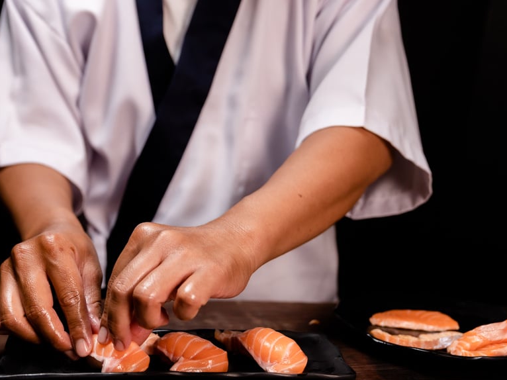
the salmon nigiri sushi seen at (265, 349) overall length (mm): 76
the salmon nigiri sushi seen at (265, 349)_width (mm): 31
the salmon fillet piece seen at (506, 340) z-depth (mm): 818
